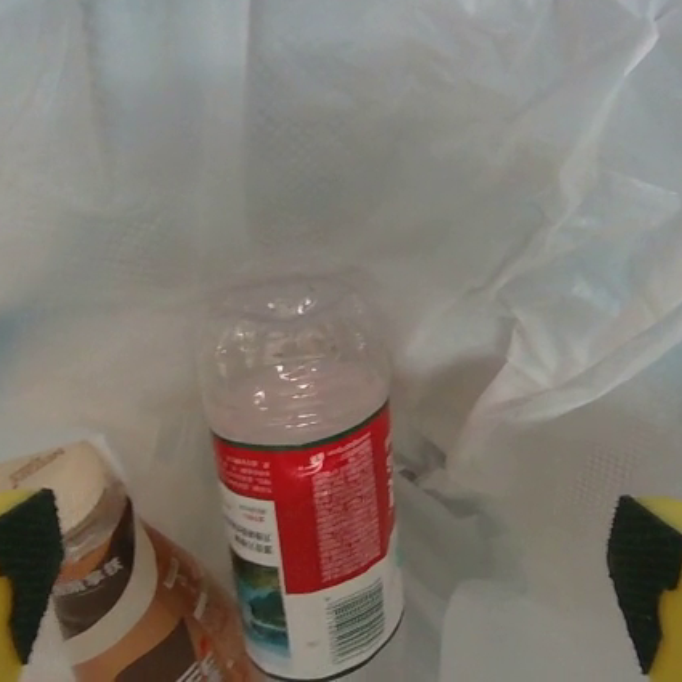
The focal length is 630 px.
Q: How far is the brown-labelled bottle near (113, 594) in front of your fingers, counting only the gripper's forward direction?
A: 6.3 cm
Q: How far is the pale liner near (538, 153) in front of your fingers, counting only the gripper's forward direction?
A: 7.1 cm
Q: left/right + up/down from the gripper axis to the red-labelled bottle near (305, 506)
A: 0.8 cm to the left and 7.3 cm down
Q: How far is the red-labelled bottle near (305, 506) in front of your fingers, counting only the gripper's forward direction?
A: 7.6 cm
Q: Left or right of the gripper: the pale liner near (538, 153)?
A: right
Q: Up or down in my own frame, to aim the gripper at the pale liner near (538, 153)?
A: up
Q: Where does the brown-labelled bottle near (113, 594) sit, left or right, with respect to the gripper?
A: left
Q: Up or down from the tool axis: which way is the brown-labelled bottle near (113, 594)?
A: down
